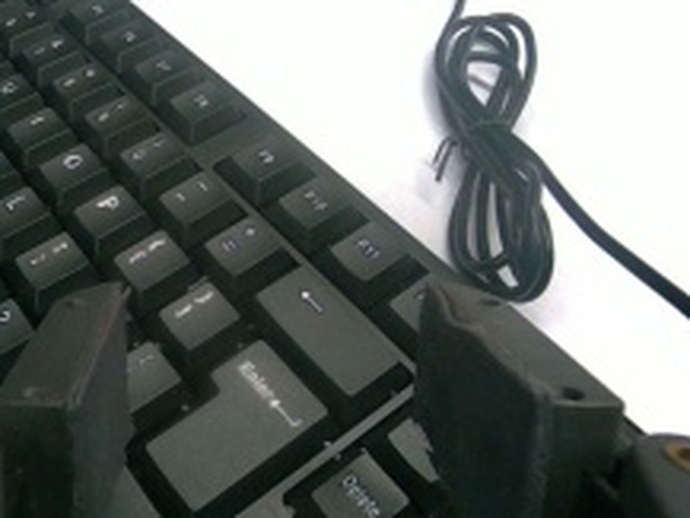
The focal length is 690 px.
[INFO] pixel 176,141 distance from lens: 18.5 cm
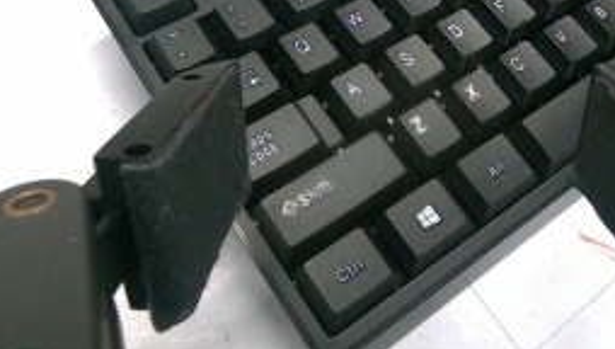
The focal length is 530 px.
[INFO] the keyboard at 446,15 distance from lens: 15.7 cm
